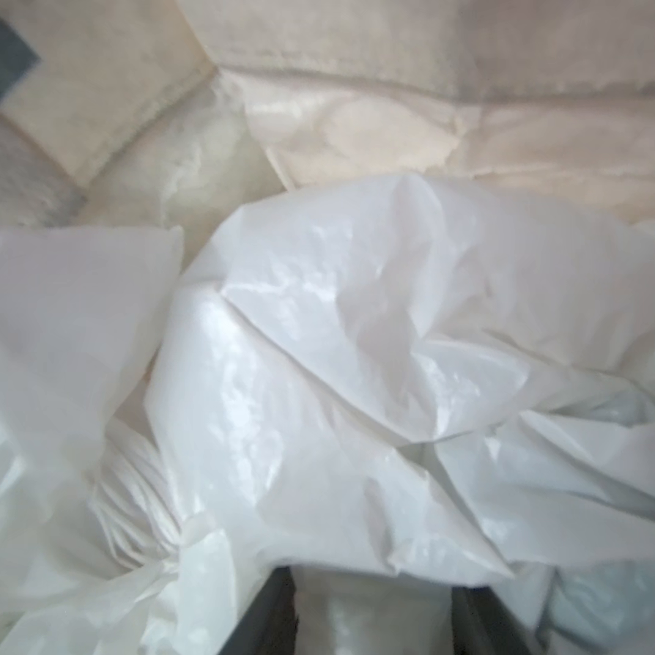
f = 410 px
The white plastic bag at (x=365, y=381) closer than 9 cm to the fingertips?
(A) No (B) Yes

B

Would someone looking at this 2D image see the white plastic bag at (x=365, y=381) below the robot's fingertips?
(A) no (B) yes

A

